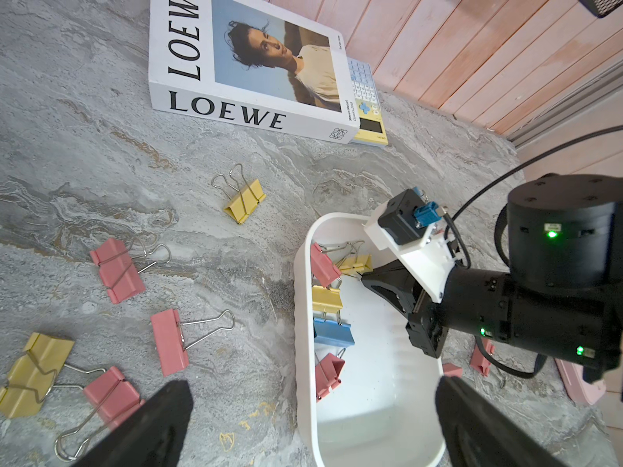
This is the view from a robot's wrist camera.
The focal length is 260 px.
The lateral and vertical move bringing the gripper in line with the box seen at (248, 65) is 81 mm to the left and 121 mm up.
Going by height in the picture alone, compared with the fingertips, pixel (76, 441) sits lower.
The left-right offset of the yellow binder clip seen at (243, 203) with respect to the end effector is 79 mm to the left.
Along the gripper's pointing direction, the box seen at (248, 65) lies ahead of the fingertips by 321 mm.
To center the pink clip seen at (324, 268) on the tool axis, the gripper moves 12 mm to the right and 75 mm down.
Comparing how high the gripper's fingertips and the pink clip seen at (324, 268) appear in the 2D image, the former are lower.
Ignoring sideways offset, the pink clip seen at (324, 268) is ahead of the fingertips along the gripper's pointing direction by 191 mm.
